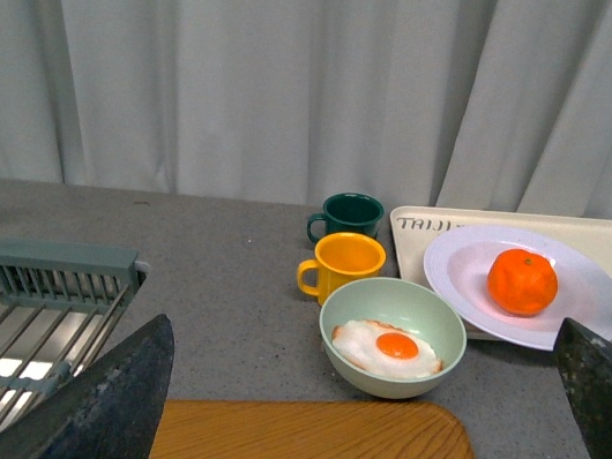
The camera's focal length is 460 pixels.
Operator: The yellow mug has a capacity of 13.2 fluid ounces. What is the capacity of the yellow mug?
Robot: 13.2 fluid ounces
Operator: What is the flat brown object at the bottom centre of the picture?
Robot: It appears to be a wooden board with rounded corners.
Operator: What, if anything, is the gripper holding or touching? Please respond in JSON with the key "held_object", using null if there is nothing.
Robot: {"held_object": null}
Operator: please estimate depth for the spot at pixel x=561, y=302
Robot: Roughly 0.533m
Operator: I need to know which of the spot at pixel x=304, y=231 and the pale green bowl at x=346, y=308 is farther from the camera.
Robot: The spot at pixel x=304, y=231
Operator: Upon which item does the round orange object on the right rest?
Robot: The round orange object rests on the pale plate.
